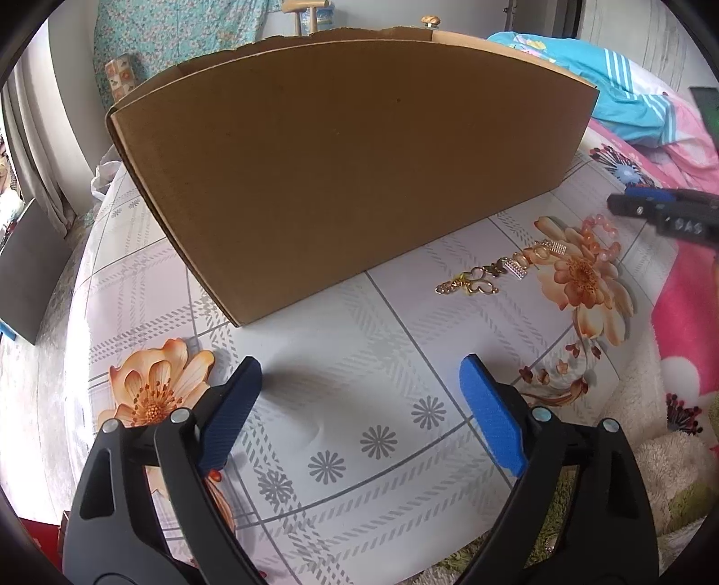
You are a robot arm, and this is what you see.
How much distance separates the camera from point (x=155, y=177)? (Unit: inches) Leave out the unit.
2.2
At which pixel can you see the tablecloth, and how far away, in inches?
(x=359, y=341), 5.0 inches
